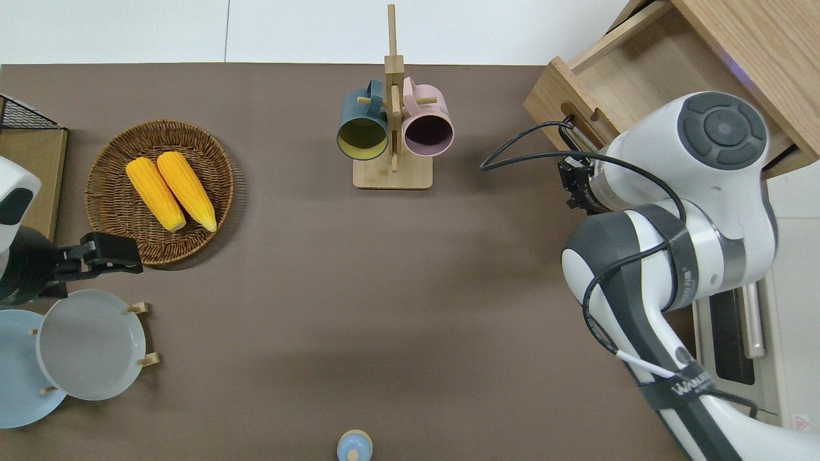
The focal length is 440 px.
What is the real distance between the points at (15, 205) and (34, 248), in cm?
5.8
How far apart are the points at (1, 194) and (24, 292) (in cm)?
9.9
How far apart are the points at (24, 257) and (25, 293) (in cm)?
3.6
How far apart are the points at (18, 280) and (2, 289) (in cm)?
1.3
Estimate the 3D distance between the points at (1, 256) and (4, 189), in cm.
5.3
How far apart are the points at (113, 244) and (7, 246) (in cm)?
10.0
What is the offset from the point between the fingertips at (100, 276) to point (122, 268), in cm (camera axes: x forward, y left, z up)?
-4.2, -5.3, 1.3
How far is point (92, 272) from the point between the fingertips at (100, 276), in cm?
7.9
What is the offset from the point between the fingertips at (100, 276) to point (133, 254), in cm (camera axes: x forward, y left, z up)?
-4.8, -6.9, 2.9
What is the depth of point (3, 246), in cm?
34.5
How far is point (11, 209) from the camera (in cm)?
34.6
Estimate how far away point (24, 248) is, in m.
0.38
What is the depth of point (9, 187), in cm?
34.1
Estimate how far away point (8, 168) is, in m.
0.35
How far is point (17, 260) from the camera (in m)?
0.37
